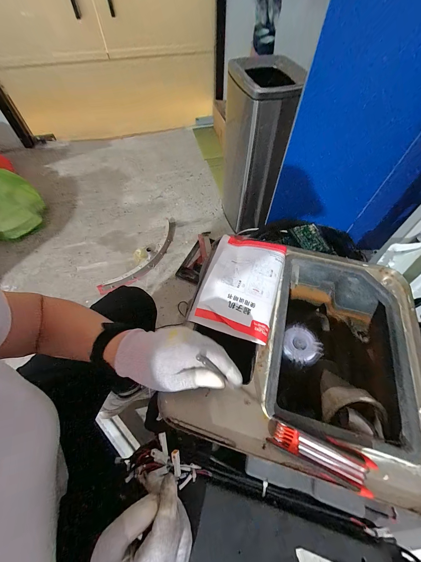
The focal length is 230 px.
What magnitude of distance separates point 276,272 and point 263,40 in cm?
149.0

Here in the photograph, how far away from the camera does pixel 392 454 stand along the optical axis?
0.289 m

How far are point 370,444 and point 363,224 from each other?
104.9cm

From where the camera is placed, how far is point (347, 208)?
3.484ft

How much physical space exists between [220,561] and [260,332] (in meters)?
0.263

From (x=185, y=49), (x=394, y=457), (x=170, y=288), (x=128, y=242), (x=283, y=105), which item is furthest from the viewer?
(x=185, y=49)

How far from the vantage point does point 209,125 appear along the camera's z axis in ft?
5.979

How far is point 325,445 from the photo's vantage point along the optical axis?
28.0 centimetres

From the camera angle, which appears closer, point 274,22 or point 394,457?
point 394,457

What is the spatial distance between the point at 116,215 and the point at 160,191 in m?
0.336

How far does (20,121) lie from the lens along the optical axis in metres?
1.670

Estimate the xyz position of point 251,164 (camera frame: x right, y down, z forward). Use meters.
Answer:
(0.179, -0.509, 0.982)

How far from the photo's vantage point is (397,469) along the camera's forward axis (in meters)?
0.287

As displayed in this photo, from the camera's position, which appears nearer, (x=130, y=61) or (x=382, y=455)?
(x=382, y=455)

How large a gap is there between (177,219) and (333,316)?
104.7cm

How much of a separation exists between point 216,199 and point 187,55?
95.5 cm

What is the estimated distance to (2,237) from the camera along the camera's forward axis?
128.5 cm

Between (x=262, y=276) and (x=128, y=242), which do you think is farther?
(x=128, y=242)

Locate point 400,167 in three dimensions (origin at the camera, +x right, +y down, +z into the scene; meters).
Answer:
(0.722, -0.430, 0.856)

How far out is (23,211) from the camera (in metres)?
1.175

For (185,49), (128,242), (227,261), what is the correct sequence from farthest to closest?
(185,49)
(128,242)
(227,261)

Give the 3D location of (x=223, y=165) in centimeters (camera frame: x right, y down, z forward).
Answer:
(8.8, -76.8, 149.7)

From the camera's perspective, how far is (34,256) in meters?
1.209
